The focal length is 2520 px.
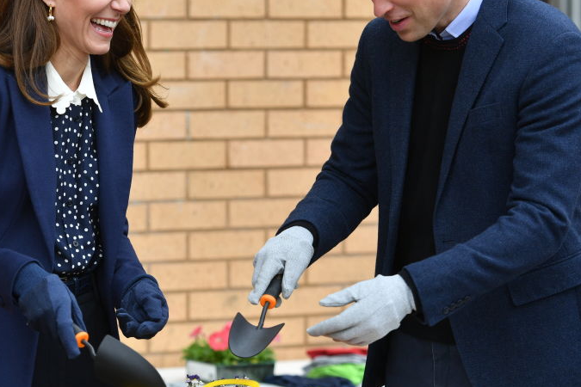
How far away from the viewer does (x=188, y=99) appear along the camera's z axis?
9326 millimetres

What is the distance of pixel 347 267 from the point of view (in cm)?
974

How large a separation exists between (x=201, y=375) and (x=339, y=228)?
2776mm

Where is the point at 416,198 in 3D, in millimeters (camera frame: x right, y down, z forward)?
(248, 9, 4984)

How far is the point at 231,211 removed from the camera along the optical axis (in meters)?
9.42

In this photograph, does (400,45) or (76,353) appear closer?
(76,353)

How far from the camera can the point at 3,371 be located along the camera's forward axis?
4902mm

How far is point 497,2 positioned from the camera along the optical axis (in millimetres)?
4899

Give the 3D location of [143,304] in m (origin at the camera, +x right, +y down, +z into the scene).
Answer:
(-0.30, 0.22, 5.10)

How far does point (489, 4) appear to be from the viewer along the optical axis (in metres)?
4.90

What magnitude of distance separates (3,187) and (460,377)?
0.97 m

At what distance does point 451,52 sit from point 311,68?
4594mm

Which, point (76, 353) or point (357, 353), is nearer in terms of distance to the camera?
point (76, 353)

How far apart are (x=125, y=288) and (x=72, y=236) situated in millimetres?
176

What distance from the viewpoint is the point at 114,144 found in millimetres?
5289

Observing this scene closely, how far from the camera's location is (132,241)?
30.3ft

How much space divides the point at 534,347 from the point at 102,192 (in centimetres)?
98

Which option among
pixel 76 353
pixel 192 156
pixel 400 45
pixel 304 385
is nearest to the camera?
pixel 76 353

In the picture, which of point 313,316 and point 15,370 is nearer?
point 15,370

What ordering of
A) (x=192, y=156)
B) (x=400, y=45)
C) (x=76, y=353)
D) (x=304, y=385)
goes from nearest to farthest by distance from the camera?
(x=76, y=353)
(x=400, y=45)
(x=304, y=385)
(x=192, y=156)

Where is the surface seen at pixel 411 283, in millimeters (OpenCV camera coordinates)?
(211, 156, 4399)

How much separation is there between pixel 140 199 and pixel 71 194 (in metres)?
4.13

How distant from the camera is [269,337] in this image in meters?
4.61
